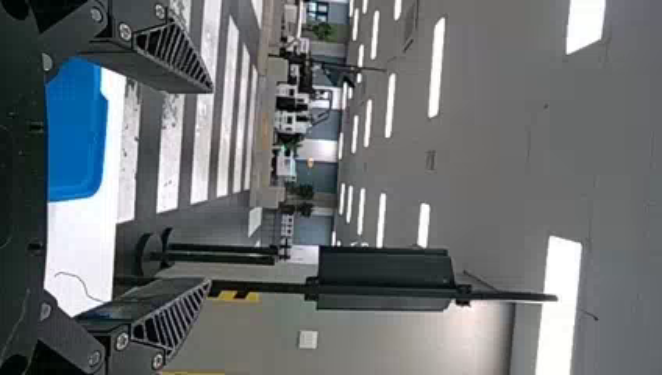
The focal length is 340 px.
Find the real distance, not the image one, between the spot at [386, 133] and the spot at [205, 342].
Answer: 5.31 m.
How far from the camera would you say the spot at [387, 202] is?
Answer: 6.24 m.
Distance of the spot at [205, 342] from the lens?
Answer: 2.27 m.
Does the gap between the lens and the spot at [386, 133] exceed 9 m? (Y/N)
Answer: N.
